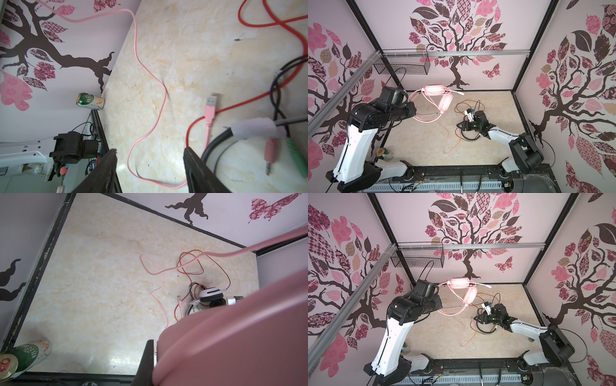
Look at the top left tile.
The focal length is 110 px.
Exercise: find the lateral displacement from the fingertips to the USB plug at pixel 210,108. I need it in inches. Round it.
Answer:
Maybe 4 in right.
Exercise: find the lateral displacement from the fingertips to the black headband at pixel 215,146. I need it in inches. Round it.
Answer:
Maybe 3 in right.
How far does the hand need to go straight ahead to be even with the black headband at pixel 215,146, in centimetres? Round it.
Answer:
Approx. 3 cm.
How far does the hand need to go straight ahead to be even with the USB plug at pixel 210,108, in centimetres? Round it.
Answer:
Around 9 cm forward.
